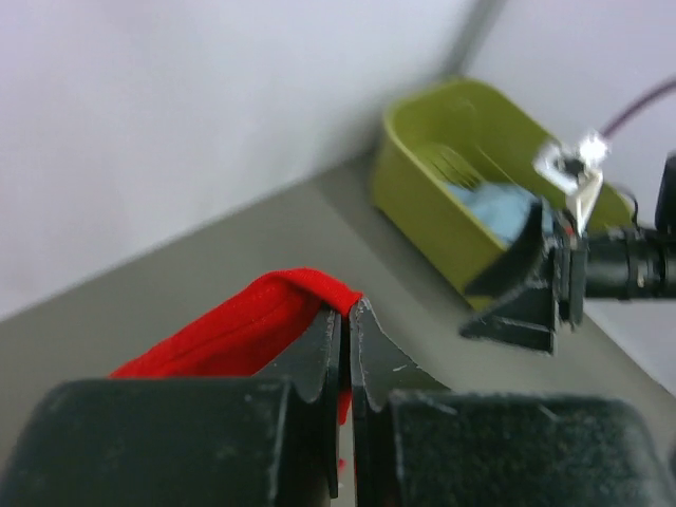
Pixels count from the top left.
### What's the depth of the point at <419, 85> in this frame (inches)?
30.1 inches

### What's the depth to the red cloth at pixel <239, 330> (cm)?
15.0 centimeters

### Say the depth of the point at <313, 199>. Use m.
0.699 meters

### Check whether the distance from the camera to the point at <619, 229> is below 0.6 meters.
yes

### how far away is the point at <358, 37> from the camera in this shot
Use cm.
54.2 centimeters

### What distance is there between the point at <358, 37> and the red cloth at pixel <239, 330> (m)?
0.506 meters

